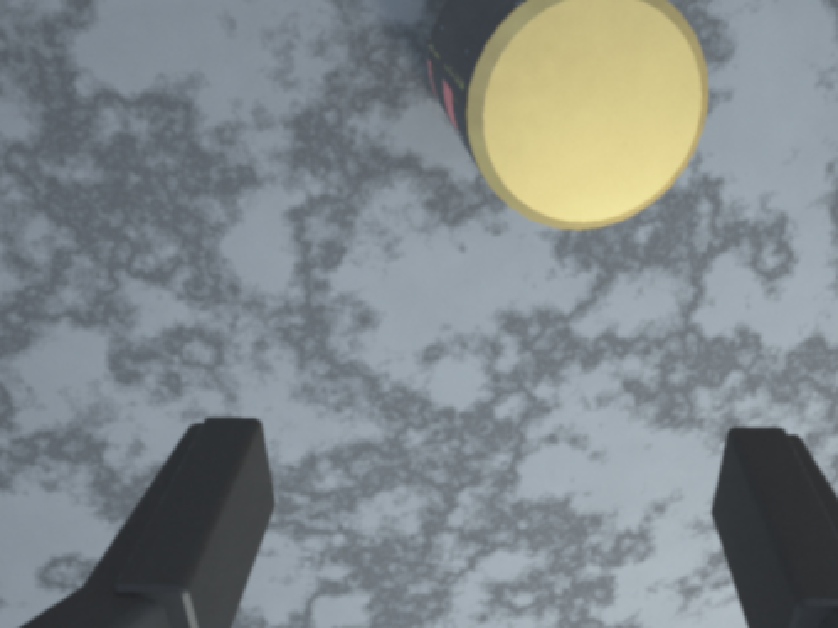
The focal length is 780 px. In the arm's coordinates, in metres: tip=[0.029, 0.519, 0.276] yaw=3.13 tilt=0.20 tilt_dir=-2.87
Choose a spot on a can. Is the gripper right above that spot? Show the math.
Can: at (569, 90)
Going straight down, the gripper lands at: (387, 111)
Gap right in the picture ≈ 0.046 m
Gap up in the picture ≈ 0.029 m
Picture right, in the arm's axes = (cos(yaw), sin(yaw)) = (cos(3.13), sin(3.13)) = (-1.000, 0.012)
Picture up, in the arm's axes = (-sin(yaw), cos(yaw)) = (-0.012, -1.000)
Move = gap right × picture right + gap up × picture up = 0.046 × (-1.000, 0.012) + 0.029 × (-0.012, -1.000) = (-0.046, -0.028) m
Goal = tip + move = (0.029, 0.519) + (-0.046, -0.028) = (-0.017, 0.491) m
Length of the move = √((-0.046)² + (-0.028)²) = 0.054 m
Lined up (within 0.02 m)? 0.054 ≥ 0.02, so no
